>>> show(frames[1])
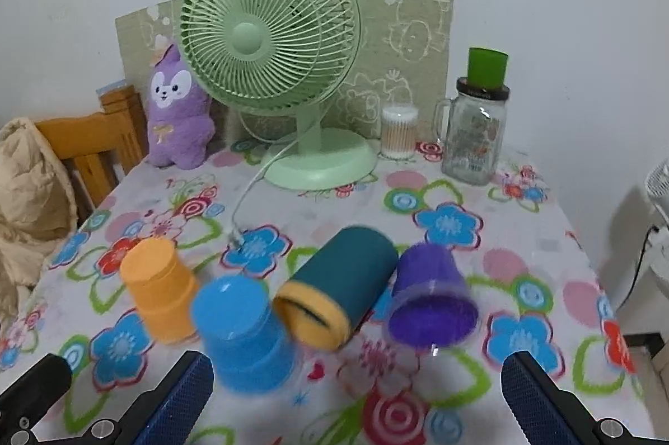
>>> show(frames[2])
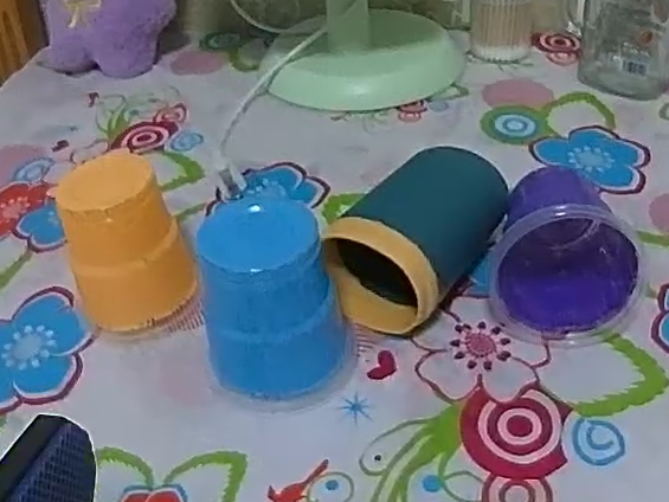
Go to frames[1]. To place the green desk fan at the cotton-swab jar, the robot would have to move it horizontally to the right in the image.
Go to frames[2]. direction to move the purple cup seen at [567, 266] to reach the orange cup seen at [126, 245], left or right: left
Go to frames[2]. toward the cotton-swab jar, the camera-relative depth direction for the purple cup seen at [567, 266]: farther
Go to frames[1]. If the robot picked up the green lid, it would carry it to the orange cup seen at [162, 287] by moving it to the left in the frame.
